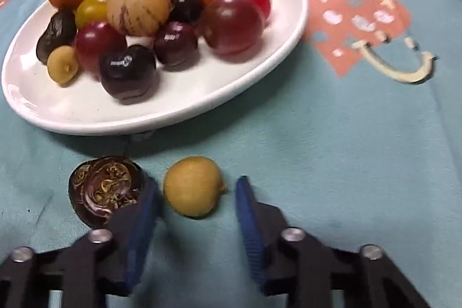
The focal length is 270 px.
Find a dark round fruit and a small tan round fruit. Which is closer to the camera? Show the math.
Dark round fruit: at (175, 40), depth ≈ 16.5 cm
Small tan round fruit: at (194, 187), depth ≈ 11.3 cm
Depths: 11.3 < 16.5
Closer: small tan round fruit
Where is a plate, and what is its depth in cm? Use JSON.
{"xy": [82, 108], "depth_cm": 17.1}
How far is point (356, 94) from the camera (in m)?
0.15
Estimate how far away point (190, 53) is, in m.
0.17
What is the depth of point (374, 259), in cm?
6.0
